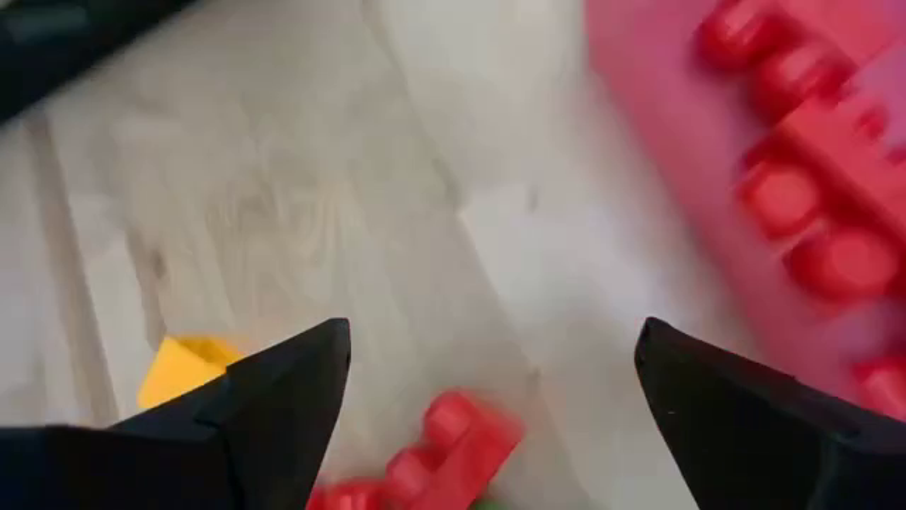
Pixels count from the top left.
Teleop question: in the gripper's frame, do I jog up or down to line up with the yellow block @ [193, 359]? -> down
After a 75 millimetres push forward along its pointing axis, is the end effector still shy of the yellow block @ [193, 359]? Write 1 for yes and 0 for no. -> 1
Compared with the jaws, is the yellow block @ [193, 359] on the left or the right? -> left
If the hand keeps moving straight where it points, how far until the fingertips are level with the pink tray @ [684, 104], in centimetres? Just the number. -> 14.1
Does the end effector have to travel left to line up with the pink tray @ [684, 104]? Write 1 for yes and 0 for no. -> 0
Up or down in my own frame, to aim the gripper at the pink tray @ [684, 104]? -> up
